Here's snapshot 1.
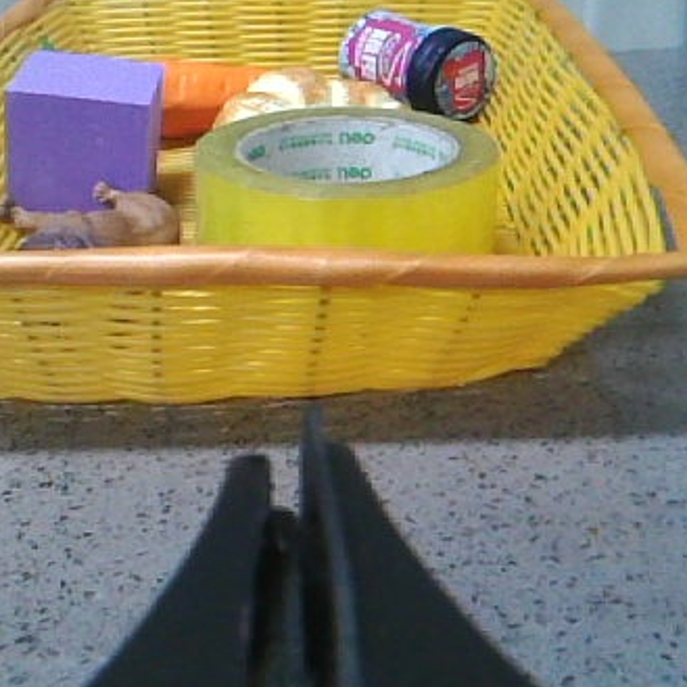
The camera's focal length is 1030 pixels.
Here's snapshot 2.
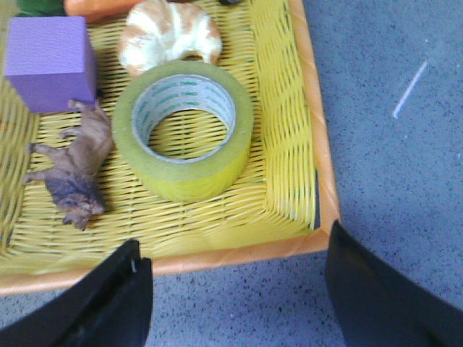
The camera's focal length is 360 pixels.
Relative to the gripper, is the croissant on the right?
no
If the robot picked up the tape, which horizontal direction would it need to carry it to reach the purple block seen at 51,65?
left
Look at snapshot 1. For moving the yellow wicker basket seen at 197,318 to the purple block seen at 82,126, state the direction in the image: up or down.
up
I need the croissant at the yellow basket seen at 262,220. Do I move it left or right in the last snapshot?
right
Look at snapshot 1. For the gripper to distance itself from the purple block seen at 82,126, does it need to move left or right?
right
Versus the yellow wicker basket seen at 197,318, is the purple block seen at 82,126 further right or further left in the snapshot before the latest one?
left
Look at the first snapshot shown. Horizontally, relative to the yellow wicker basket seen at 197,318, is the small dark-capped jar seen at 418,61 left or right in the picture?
right
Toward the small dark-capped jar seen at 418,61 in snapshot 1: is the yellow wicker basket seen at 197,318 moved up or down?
up
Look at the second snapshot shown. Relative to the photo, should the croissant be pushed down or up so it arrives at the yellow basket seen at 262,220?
down
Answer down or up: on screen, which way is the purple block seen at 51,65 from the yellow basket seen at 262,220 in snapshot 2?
up
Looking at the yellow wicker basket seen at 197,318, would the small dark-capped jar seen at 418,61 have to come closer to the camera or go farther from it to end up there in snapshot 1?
closer
